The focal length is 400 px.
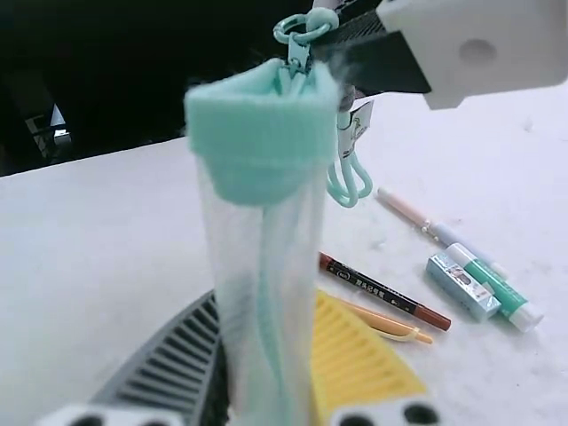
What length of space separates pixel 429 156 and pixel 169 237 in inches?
11.24

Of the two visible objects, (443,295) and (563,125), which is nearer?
(443,295)

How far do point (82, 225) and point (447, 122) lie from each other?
0.42 metres

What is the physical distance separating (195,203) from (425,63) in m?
0.30

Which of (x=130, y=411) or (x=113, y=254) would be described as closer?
(x=130, y=411)

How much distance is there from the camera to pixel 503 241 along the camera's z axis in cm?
33.9

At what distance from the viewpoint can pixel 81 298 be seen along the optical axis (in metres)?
0.31

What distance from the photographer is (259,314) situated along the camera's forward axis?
0.13 m

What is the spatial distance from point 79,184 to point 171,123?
0.28 metres

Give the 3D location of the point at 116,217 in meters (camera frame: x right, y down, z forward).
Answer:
(-0.156, 0.005, 0.375)

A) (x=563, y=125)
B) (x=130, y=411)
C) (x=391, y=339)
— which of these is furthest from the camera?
(x=563, y=125)

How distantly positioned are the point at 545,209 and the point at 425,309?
0.18 m

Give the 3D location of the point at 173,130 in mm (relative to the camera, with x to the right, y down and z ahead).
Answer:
(-187, -138, 681)

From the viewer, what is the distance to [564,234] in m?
0.34

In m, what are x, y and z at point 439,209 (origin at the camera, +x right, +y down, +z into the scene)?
(0.144, -0.002, 0.372)

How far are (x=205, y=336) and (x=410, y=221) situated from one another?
0.27 metres

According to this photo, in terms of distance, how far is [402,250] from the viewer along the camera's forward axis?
334mm

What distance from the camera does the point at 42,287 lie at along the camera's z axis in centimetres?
32.2

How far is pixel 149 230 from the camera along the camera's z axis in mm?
361

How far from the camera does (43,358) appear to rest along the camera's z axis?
27.4 cm

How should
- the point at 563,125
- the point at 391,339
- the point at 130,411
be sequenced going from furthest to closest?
the point at 563,125
the point at 391,339
the point at 130,411

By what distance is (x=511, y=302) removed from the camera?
27.2 cm

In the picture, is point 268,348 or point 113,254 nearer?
point 268,348
